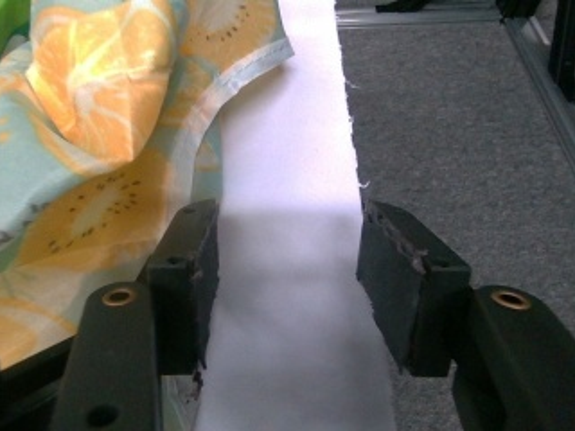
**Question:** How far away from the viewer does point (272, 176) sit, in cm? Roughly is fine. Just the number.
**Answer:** 14

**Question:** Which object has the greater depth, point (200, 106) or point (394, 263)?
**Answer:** point (200, 106)

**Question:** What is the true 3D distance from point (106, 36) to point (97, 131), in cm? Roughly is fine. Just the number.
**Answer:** 2

